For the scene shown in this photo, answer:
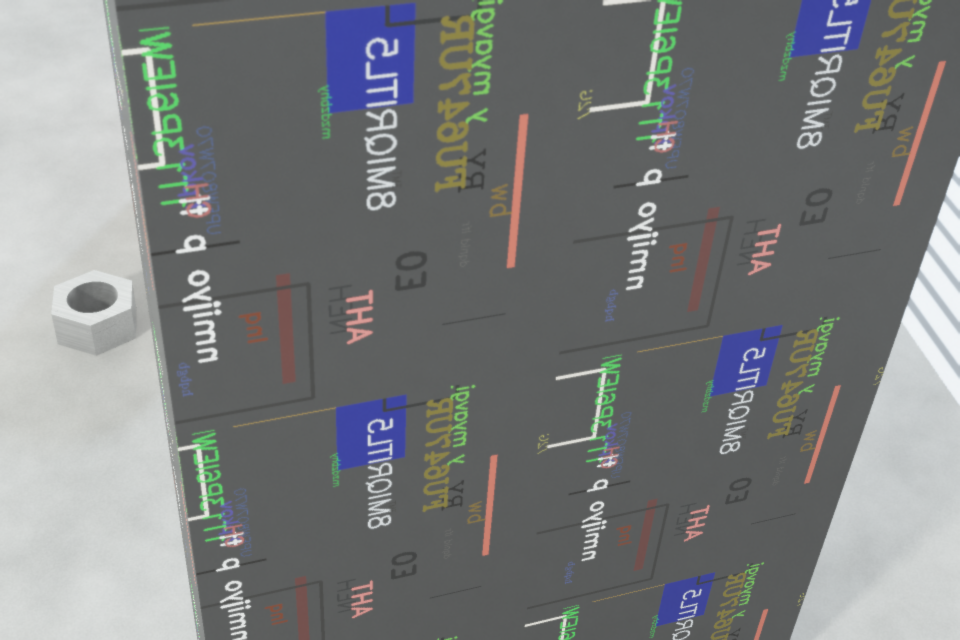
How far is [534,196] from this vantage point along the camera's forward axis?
26.7 centimetres

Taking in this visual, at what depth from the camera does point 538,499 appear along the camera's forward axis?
33.3 cm

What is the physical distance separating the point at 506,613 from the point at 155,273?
0.161m

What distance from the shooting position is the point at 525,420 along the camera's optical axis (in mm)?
311

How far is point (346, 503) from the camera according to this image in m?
0.310

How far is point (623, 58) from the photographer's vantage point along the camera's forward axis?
0.252m

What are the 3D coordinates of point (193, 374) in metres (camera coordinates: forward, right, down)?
(0.269, -0.060, 0.011)

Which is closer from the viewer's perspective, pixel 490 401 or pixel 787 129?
pixel 787 129

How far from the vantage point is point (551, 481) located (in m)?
0.330

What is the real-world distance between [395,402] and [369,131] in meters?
0.074

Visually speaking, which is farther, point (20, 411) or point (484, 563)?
point (20, 411)

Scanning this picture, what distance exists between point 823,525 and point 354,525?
0.151 meters

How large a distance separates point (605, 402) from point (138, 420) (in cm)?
25.5

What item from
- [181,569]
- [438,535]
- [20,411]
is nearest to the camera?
[438,535]

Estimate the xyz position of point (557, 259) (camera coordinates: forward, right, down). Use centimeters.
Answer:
(28.1, 1.7, -1.3)

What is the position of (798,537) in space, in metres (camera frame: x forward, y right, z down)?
(0.384, 0.096, 0.065)

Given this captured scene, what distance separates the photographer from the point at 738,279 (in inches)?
11.94

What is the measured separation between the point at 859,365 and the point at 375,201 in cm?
15.2

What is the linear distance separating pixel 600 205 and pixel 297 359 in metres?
0.073

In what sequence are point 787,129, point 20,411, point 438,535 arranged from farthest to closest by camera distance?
point 20,411 > point 438,535 > point 787,129

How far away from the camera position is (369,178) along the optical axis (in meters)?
0.251

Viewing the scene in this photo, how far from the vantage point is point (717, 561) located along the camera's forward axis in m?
0.379
